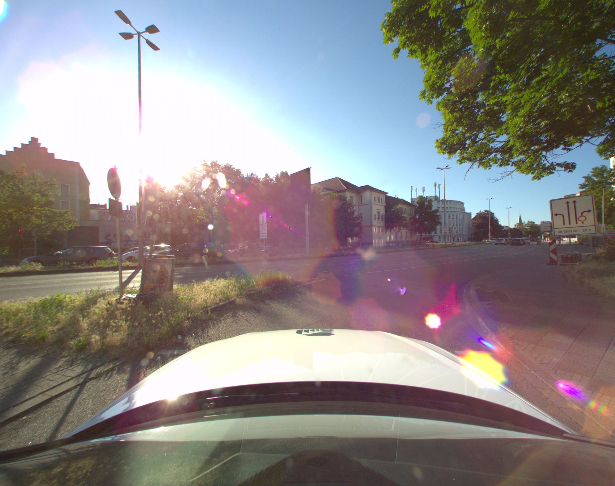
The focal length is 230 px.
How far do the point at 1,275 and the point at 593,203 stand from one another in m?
28.8

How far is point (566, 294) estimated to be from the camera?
221 inches

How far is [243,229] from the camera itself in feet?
118

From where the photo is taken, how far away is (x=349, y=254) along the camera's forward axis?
70.6 feet

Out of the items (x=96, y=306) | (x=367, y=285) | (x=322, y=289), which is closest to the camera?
(x=96, y=306)

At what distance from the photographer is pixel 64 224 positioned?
2593 centimetres

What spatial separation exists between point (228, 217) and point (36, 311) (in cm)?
4159

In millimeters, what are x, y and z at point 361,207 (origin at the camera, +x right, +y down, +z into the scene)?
(11600, -7793, 53619)

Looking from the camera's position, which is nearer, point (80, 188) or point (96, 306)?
point (96, 306)

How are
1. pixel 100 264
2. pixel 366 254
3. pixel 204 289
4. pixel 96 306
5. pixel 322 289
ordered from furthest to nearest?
pixel 366 254 → pixel 100 264 → pixel 322 289 → pixel 204 289 → pixel 96 306

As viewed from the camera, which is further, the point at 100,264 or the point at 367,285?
the point at 100,264

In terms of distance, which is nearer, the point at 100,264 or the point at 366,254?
the point at 100,264

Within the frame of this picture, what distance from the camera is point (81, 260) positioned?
47.6ft

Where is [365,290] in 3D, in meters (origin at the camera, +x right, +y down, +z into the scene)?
(1.74, 1.54, 7.40)

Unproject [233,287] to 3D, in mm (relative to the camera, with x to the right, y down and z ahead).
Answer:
(-2212, 1282, 6530)

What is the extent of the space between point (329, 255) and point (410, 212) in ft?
211

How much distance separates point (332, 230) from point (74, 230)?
3573cm

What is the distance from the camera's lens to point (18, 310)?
468cm

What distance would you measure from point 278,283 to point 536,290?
7.23 m

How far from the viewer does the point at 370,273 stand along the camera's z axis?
10.9 metres

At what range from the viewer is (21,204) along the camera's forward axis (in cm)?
2160

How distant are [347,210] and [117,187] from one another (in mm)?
40674

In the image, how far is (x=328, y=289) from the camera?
7.43 m
